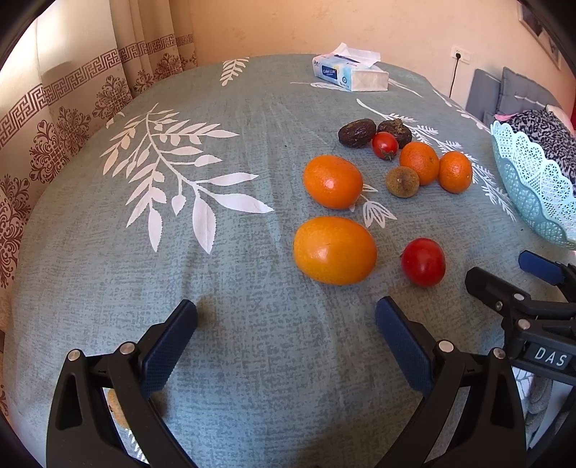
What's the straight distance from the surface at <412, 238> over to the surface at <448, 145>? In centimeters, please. 19.5
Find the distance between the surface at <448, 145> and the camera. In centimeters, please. 21.7
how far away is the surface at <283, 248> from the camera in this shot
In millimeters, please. 136
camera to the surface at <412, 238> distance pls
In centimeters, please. 13.8
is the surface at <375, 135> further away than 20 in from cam No
